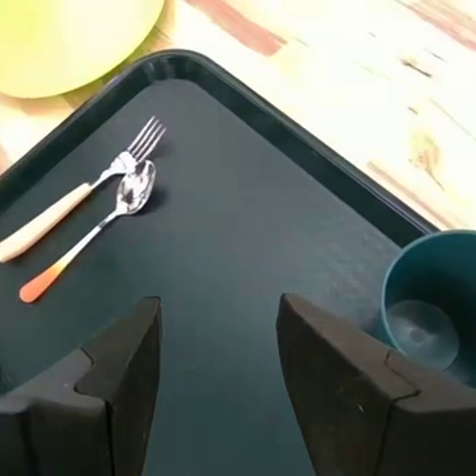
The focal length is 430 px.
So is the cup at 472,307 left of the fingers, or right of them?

right

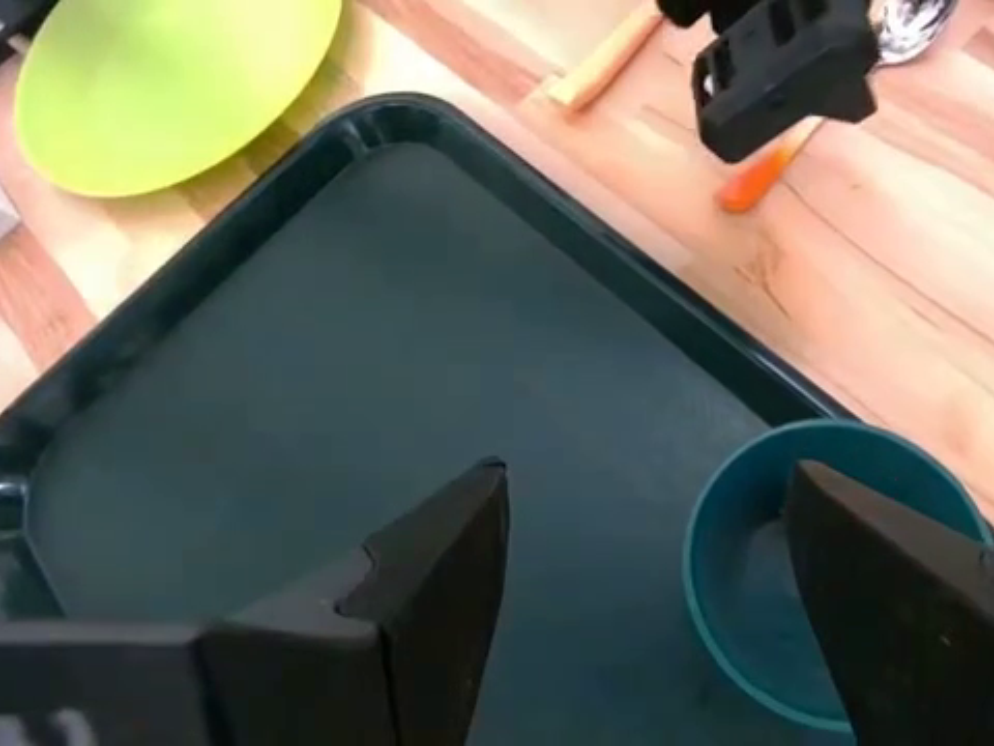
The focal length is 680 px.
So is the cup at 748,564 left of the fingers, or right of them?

right

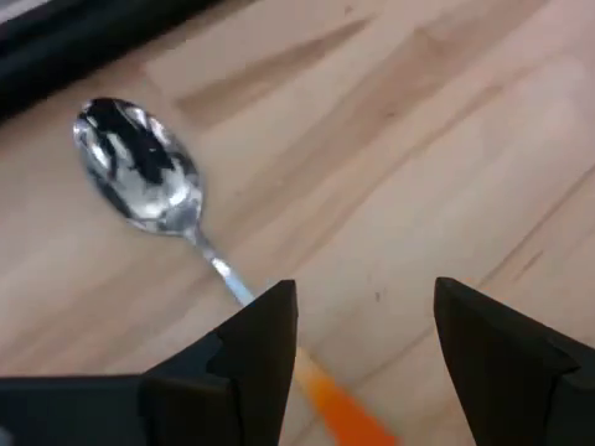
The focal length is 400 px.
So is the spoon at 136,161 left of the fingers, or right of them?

left

